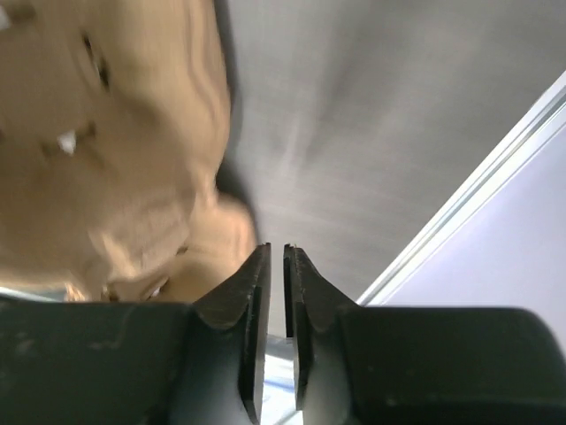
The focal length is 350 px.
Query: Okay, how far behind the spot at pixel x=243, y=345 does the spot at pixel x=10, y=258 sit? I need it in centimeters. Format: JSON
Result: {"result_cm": 3.0}
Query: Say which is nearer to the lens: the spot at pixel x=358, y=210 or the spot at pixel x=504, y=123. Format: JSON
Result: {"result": "spot at pixel x=504, y=123"}
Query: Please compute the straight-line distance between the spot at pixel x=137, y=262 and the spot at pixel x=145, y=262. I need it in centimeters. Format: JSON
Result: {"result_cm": 0.4}
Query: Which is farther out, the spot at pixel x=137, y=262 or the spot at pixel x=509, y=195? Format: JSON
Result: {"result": "spot at pixel x=509, y=195"}
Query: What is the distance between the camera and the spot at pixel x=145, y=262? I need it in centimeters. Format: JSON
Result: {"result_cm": 14.5}
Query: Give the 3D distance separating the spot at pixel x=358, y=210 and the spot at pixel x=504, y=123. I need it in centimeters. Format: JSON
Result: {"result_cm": 8.0}
